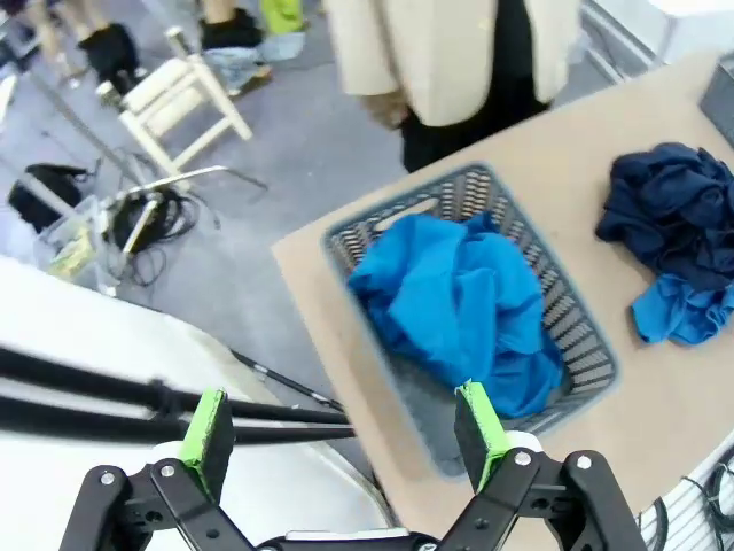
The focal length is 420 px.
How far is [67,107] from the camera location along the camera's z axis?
3.449ft

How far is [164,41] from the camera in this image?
87.42 inches

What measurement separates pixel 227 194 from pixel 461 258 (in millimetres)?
1493

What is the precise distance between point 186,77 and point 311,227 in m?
1.38

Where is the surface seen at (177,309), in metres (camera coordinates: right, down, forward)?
(-0.740, 0.106, 1.571)

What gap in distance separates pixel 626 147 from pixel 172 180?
1.55 m

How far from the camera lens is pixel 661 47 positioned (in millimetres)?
1008

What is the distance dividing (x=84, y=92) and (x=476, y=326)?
313.8 centimetres

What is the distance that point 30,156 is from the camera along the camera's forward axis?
7.063ft

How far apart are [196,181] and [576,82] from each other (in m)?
1.90

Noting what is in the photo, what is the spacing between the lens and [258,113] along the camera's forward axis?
184.4cm

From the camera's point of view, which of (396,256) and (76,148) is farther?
(76,148)

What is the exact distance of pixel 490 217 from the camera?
50.0cm

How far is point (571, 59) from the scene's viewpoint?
1706mm

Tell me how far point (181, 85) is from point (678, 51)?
2441mm

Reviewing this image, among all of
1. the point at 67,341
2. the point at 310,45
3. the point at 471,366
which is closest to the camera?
the point at 471,366

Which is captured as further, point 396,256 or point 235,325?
point 235,325

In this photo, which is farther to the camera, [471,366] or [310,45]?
[310,45]

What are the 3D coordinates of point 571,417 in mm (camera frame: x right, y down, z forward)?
(205, 130, 355)

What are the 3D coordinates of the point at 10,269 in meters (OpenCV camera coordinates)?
(-0.918, -0.037, 0.816)

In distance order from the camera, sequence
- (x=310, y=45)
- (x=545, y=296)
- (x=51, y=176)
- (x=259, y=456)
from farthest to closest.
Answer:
(x=310, y=45), (x=51, y=176), (x=259, y=456), (x=545, y=296)

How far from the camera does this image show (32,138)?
223.2 cm

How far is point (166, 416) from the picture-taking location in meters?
0.29
